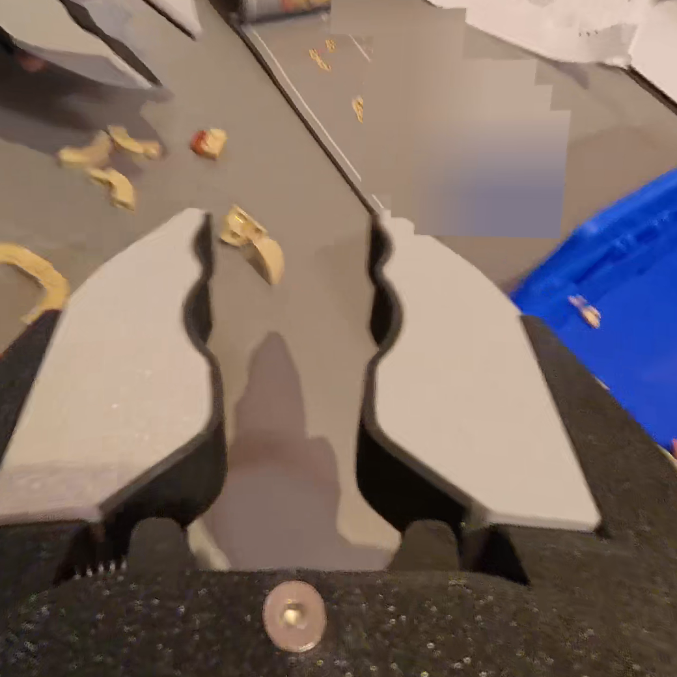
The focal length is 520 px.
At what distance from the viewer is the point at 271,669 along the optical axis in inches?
2.02

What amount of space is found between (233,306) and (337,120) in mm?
135

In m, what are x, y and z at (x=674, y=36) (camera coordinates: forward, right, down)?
(0.421, 0.273, -0.252)

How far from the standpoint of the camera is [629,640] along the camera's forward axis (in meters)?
0.060

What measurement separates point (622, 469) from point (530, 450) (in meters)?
0.011

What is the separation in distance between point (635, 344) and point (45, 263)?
273 mm

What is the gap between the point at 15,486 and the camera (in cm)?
6.5

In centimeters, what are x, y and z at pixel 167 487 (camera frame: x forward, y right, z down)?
(7.0, -2.3, 1.8)

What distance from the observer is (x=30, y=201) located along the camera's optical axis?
0.221 metres

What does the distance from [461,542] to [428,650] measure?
0.020 meters

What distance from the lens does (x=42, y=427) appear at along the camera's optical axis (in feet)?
0.233

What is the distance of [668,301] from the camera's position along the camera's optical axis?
288 mm

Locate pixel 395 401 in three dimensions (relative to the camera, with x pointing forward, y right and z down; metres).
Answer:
(0.080, 0.008, 0.008)

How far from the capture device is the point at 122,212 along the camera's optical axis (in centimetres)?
23.1

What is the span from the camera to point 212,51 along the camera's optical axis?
0.292 m

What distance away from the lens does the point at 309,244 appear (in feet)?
0.823
